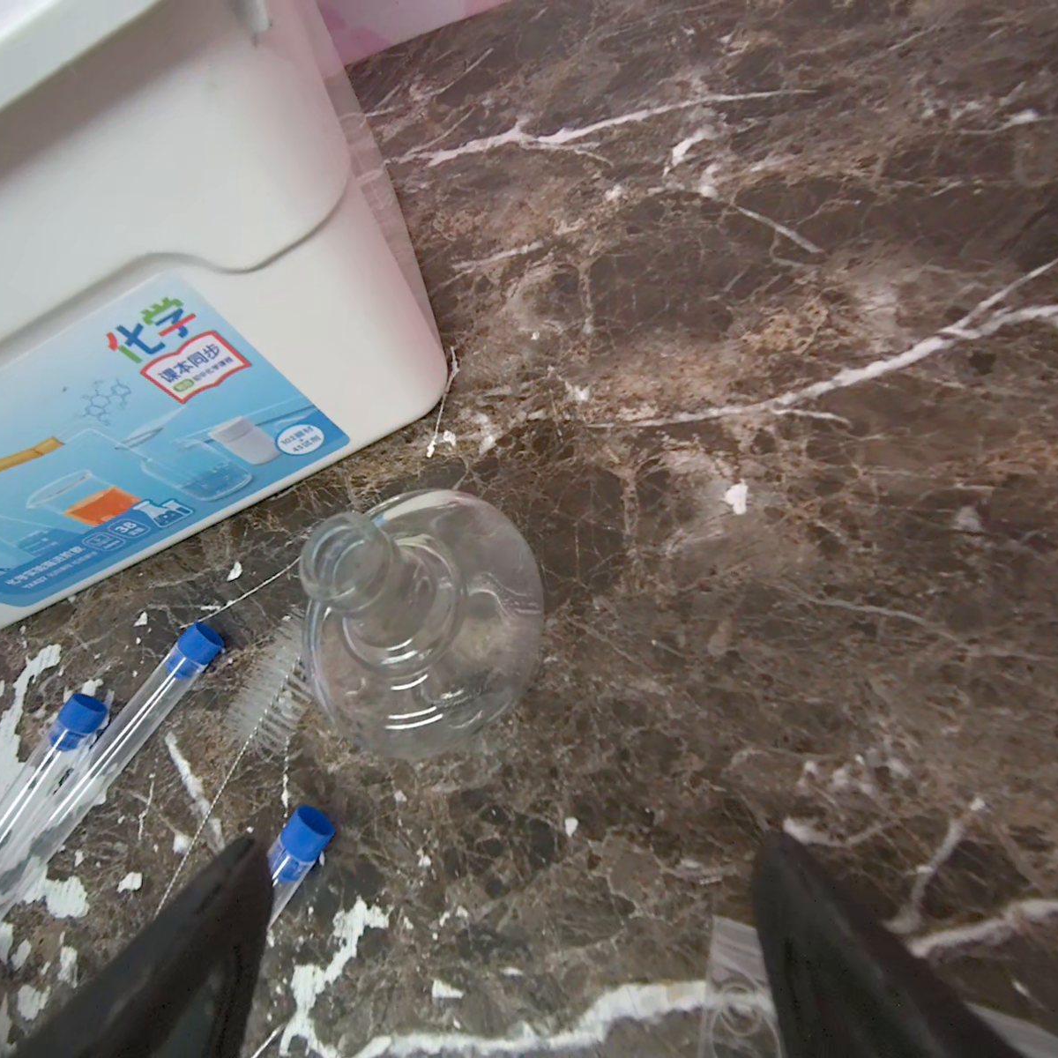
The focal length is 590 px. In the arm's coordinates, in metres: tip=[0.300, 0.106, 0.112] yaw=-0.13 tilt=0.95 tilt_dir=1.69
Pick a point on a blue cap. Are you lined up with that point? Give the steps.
Blue cap: at (309, 831)
Where the gripper would land if lowered vertically: (609, 849)
Error right in the picture ≈ -0.100 m
Error up in the picture ≈ 0.005 m
Picture right, in the arm's axes = (cos(yaw), sin(yaw)) = (cos(-0.13), sin(-0.13)) = (0.992, -0.130)
Picture up, in the arm's axes = (-sin(yaw), cos(yaw)) = (0.130, 0.992)
Move = error right * picture right + error up * picture up = -0.100 * (0.992, -0.130) + 0.005 * (0.130, 0.992) = (-0.099, 0.018) m
Goal = tip + move = (0.300, 0.106) + (-0.099, 0.018) = (0.201, 0.124) m
Distance to move = sqrt((-0.099)^2 + 0.018^2) = 0.101 m
Lined up (within 0.02 m)? 0.101 >= 0.02, so no
